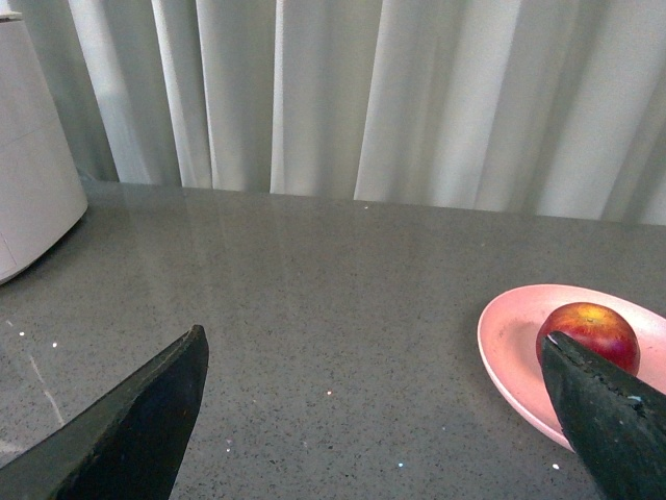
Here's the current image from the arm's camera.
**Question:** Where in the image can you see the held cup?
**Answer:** I can't spot any held cup.

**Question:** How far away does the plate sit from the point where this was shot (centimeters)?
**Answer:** About 42.0 centimetres.

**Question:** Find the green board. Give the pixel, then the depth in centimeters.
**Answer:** I can't answer that: there isn't a green board in the photo.

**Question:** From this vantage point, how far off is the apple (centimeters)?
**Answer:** About 35.5 centimetres.

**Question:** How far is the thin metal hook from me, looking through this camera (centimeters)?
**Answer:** I'd need a view that shows the thin metal hook, and this one doesn't.

